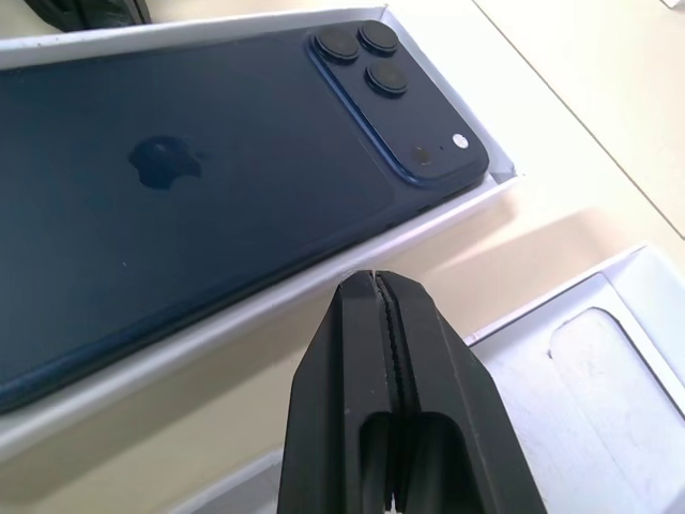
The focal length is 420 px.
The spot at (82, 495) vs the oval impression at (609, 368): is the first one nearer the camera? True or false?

True.

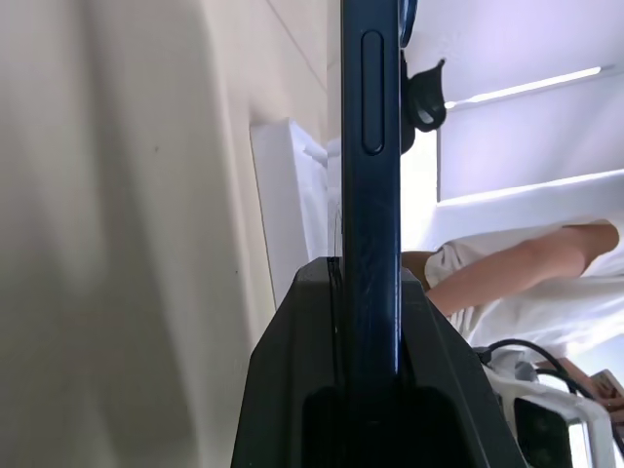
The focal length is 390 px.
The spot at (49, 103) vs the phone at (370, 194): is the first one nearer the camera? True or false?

False.

